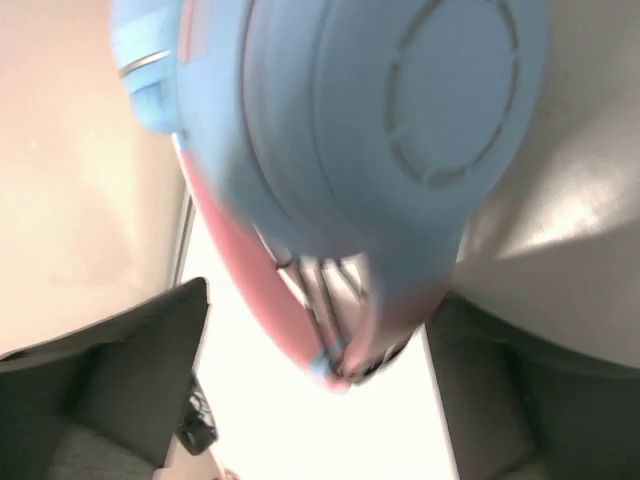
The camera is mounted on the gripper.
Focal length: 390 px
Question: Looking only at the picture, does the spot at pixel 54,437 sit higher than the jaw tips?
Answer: nope

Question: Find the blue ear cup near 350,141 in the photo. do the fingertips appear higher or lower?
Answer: lower

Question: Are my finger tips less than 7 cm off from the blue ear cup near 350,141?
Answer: nope

